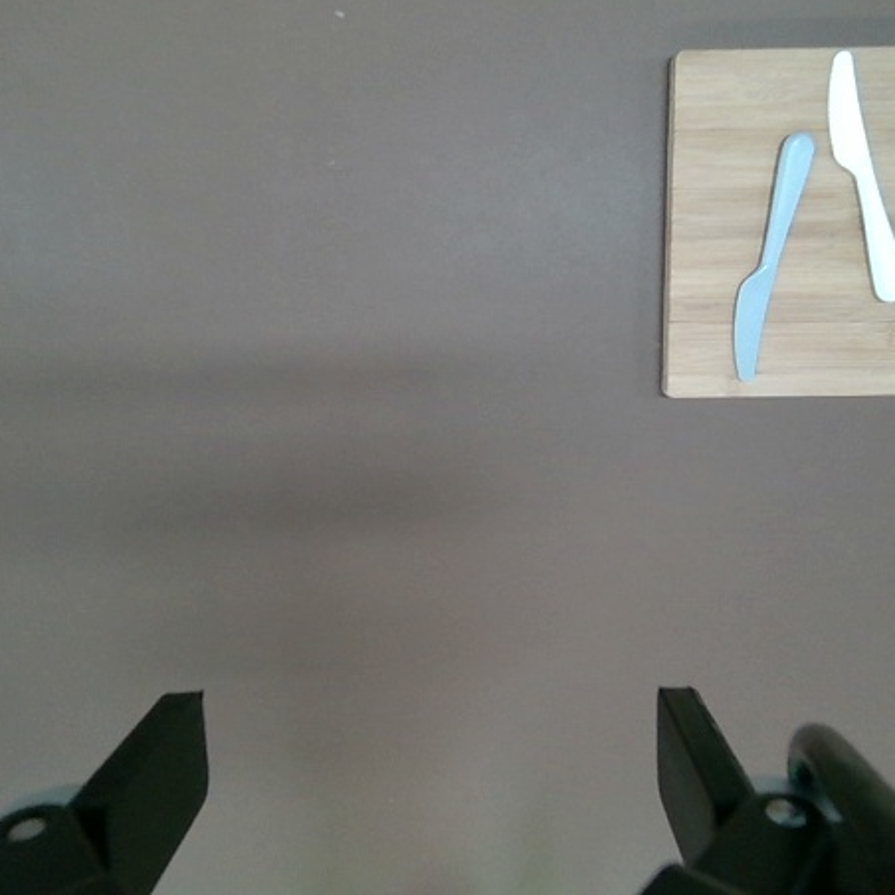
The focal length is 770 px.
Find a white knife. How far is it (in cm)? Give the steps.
Position in the image: (848, 141)
Opposite edges: (832, 64), (891, 301)
Size in the image = sqrt((891 - 832)^2 + (301 - 64)^2) = 244 px
Real size: about 16.8 cm
Distance from the camera = focal length * real size / size in the image = 770 * 16.8 / 244 = 53.0 cm
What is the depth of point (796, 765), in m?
0.13
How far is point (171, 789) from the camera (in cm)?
13.2
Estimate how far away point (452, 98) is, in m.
0.53
